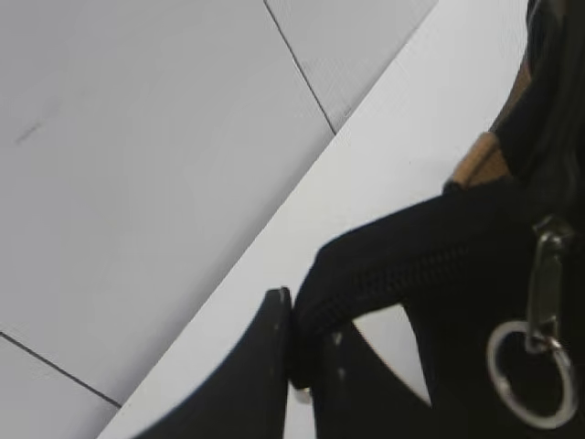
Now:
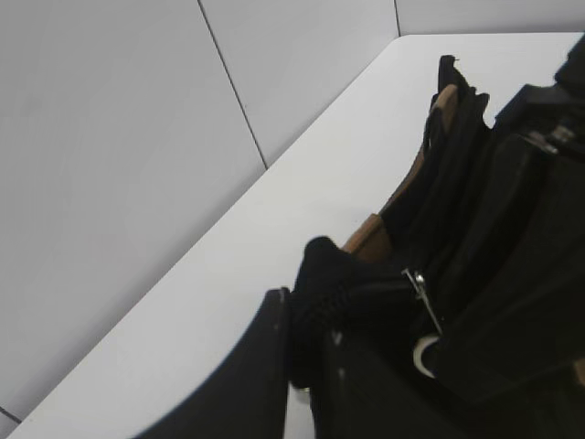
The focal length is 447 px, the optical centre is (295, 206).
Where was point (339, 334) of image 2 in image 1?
on the gripper
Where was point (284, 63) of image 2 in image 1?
out of view
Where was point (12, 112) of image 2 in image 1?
[34, 62]
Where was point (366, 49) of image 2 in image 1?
out of view
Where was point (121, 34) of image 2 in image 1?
out of view
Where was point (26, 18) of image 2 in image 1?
out of view
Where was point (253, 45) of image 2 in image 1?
out of view
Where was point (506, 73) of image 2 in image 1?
out of view
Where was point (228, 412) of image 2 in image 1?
on the gripper
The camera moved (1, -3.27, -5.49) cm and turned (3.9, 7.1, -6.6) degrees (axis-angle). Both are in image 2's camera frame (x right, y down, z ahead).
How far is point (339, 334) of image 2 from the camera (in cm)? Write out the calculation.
In image 1: it moves with the camera, so can't triangulate
Depth by eye ≈ 9.3 cm
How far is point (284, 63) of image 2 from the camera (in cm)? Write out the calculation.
In image 1: out of view, so can't triangulate
Depth by eye ≈ 61.9 cm
